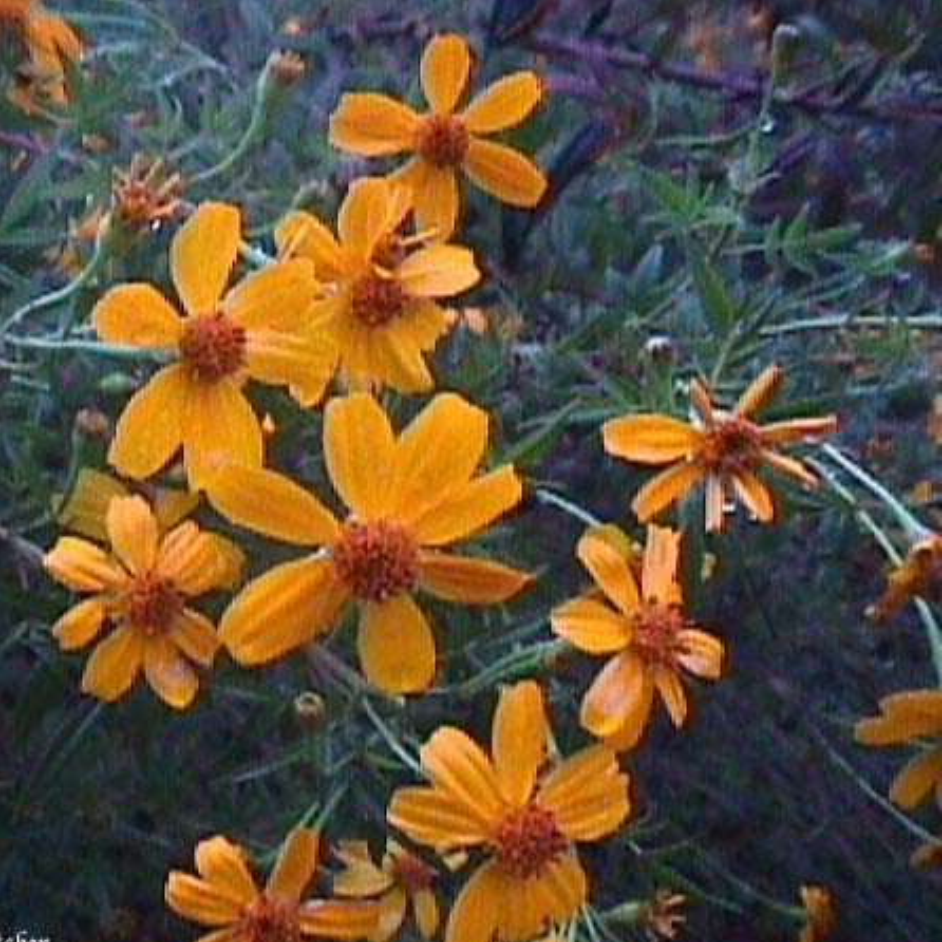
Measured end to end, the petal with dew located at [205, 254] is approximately 1.5 cm.
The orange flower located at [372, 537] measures 4.1 cm across.
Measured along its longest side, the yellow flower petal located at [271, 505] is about 1.7 cm.
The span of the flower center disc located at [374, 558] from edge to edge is 1.1 cm.
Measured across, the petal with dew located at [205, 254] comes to 0.8 cm.
